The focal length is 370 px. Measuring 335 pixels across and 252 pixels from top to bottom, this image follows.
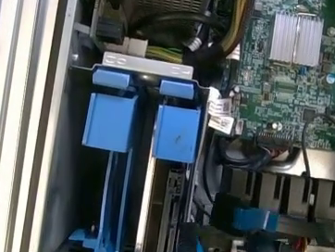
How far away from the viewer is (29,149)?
0.34m

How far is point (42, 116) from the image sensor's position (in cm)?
16.9

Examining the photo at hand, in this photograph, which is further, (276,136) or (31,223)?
(276,136)

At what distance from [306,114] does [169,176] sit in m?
0.19

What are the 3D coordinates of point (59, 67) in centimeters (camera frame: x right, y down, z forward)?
(-4.8, -2.6, 16.8)

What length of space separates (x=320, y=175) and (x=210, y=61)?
16.5 cm

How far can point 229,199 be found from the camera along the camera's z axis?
24.6cm

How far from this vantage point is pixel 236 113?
32.2 cm

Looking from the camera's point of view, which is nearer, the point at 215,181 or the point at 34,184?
the point at 34,184

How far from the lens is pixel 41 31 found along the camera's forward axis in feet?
1.12

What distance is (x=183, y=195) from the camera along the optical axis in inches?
7.46

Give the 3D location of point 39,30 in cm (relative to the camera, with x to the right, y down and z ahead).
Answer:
(-11.6, -8.8, 34.0)

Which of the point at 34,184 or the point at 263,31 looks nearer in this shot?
the point at 34,184

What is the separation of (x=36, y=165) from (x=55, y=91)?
3.4 centimetres

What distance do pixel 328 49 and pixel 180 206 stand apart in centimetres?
22.2

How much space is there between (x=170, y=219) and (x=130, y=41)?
114mm

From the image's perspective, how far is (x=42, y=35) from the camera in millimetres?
340

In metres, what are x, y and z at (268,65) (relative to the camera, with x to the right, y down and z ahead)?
(0.091, -0.054, 0.320)

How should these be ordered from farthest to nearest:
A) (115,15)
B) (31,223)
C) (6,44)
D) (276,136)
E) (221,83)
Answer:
(6,44) → (276,136) → (221,83) → (115,15) → (31,223)

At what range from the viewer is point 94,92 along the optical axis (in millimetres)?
185

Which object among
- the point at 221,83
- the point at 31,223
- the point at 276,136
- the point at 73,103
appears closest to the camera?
the point at 31,223

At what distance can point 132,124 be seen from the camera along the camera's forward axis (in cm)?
18.6

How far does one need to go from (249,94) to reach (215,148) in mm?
56
